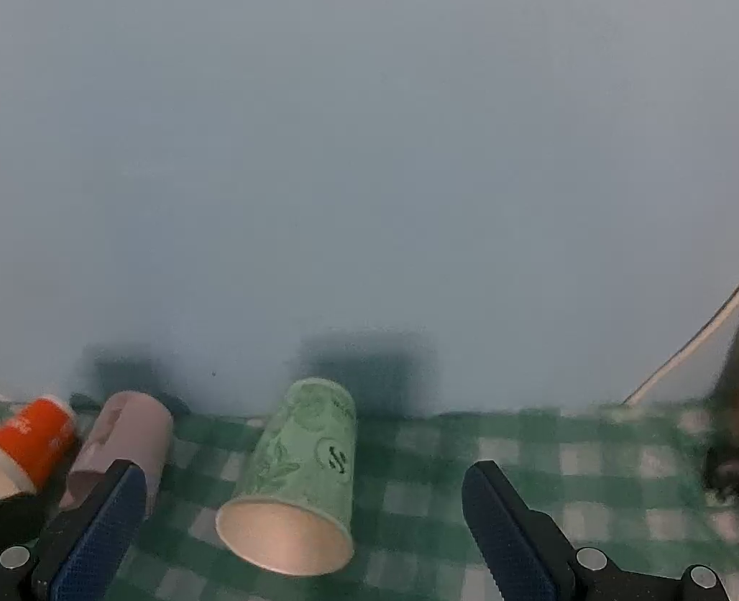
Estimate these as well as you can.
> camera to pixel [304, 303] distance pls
Approx. 32.2cm
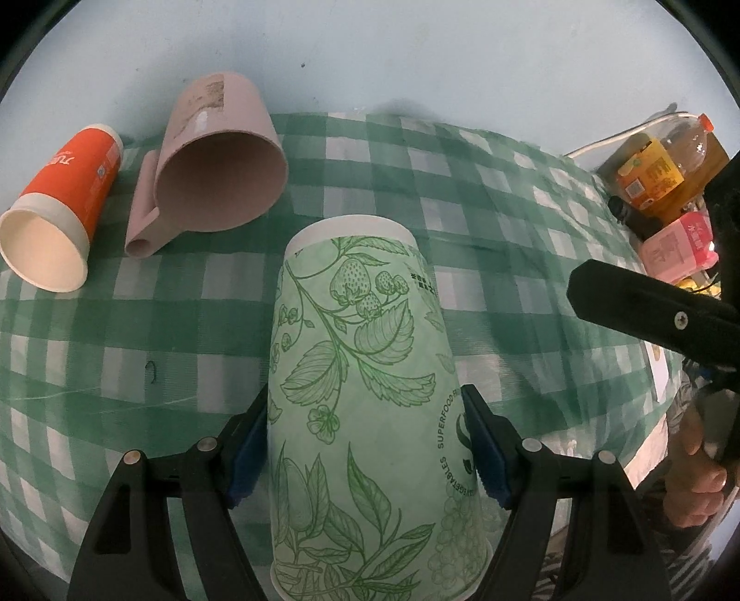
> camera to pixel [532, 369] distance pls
Approx. 17.0cm
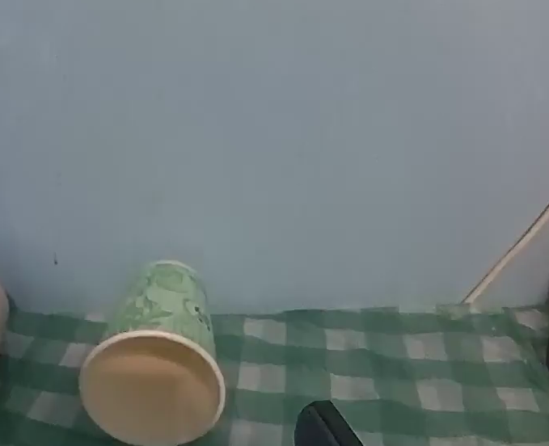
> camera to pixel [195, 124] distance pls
Approx. 35.7cm
